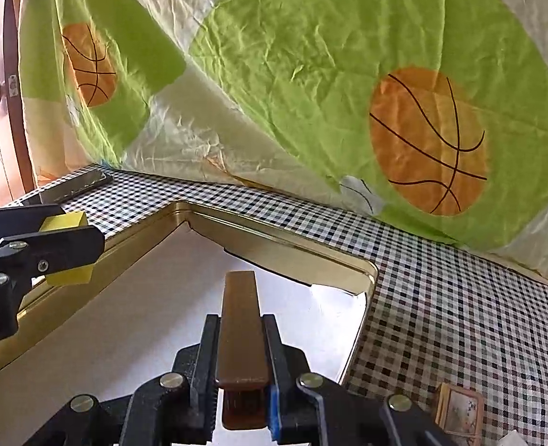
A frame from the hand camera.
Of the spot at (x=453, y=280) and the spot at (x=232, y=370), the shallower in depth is the spot at (x=232, y=370).
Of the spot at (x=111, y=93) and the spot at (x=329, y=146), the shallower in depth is the spot at (x=329, y=146).
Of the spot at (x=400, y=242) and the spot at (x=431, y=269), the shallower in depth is the spot at (x=431, y=269).
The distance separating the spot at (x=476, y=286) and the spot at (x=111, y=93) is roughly 22.7 inches.
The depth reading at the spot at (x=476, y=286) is 11.0 inches.
